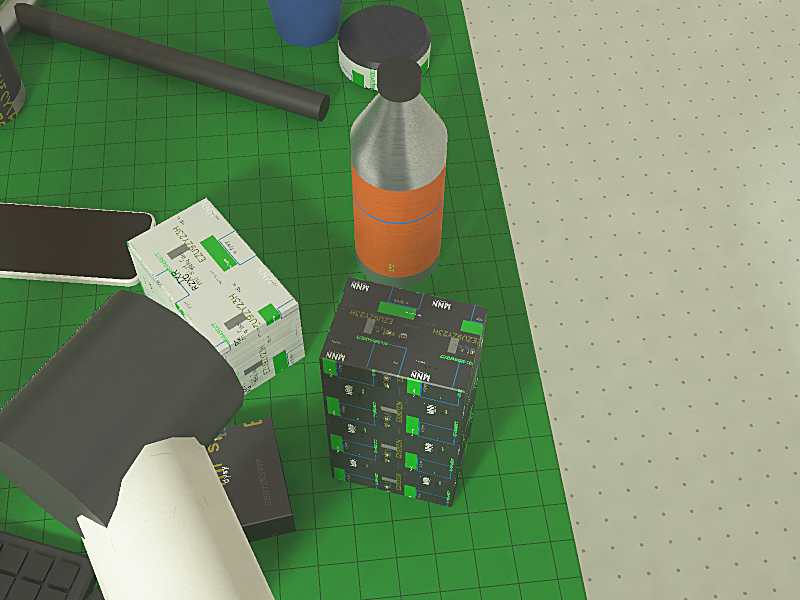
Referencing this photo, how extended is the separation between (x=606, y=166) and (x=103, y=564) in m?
1.534

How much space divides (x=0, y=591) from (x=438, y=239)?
40.3cm

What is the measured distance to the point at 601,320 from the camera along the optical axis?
160.6 cm

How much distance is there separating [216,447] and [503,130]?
3.854 ft

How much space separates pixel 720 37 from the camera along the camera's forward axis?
6.390 feet

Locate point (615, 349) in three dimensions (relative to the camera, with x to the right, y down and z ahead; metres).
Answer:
(0.316, 0.073, 1.578)

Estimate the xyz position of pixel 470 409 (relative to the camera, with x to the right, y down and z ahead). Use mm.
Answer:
(47, 73, 719)

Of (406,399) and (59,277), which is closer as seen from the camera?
(406,399)

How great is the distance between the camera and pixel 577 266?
1.661m

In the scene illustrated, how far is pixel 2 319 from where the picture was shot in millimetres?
846

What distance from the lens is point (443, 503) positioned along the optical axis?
2.486 feet

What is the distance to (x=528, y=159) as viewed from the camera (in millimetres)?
1782

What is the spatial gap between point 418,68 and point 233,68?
0.988ft

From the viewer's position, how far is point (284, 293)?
770mm

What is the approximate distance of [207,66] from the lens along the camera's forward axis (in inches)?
38.12

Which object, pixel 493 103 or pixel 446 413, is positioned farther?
pixel 493 103

